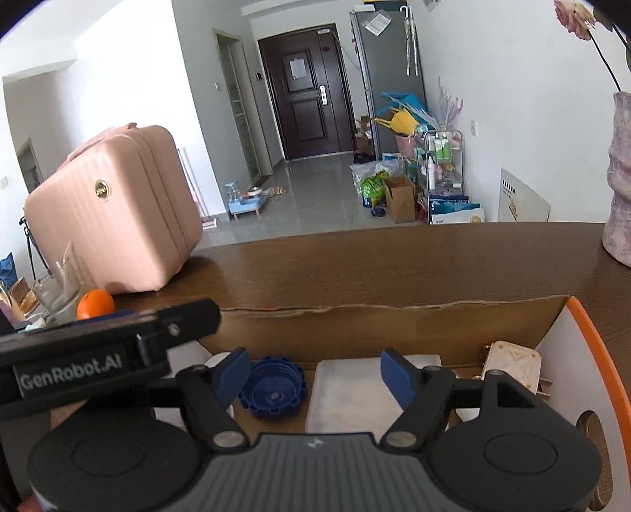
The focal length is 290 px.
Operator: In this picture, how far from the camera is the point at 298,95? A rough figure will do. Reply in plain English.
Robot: From the viewpoint of this photo, the point at 298,95 is 365 cm away.
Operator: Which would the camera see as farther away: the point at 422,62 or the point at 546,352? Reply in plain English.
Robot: Of the two, the point at 422,62 and the point at 546,352, the farther is the point at 422,62.
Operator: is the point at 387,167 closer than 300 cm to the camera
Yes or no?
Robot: Yes
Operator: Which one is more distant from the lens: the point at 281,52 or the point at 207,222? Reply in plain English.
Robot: Of the point at 281,52 and the point at 207,222, the camera is farther from the point at 281,52.
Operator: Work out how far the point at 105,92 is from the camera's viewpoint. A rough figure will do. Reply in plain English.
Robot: The distance between the lens and the point at 105,92 is 182 cm.
